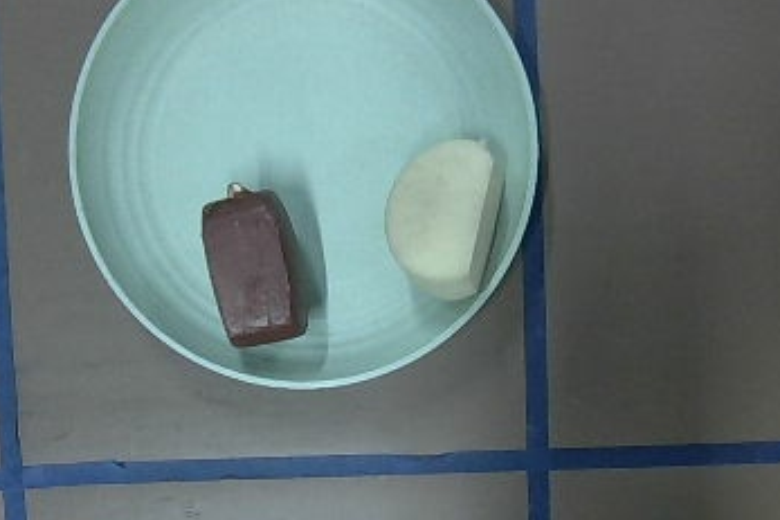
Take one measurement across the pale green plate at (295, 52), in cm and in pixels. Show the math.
Physical span ≈ 20.0 cm
Edge pixels: (70, 150), (536, 150)
Span in pixels = 536 - 70 = 466 px
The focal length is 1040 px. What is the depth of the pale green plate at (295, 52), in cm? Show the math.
Distance from the camera = focal length * physical span / span in pixels = 1040 * 20.0 / 466 = 44.6 cm
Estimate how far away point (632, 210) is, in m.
0.47
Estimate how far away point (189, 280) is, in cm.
46.8
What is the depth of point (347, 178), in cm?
46.5
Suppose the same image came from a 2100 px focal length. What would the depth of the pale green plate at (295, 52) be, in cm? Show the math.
Distance from the camera = focal length * physical span / span in pixels = 2100 * 20.0 / 466 = 90.1 cm
